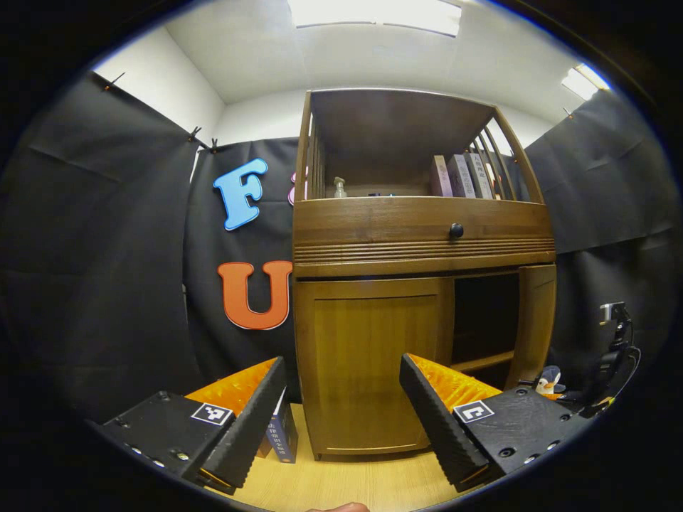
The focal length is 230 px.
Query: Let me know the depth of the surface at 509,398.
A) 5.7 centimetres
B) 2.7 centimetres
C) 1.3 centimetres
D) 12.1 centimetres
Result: A)
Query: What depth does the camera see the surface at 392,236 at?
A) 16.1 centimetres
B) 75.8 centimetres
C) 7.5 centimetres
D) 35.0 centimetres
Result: D)
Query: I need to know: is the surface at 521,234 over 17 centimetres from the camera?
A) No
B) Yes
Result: B)
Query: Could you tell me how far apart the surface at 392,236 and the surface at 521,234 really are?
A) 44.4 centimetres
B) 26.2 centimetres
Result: B)
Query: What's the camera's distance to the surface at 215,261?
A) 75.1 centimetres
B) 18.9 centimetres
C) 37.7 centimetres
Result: A)
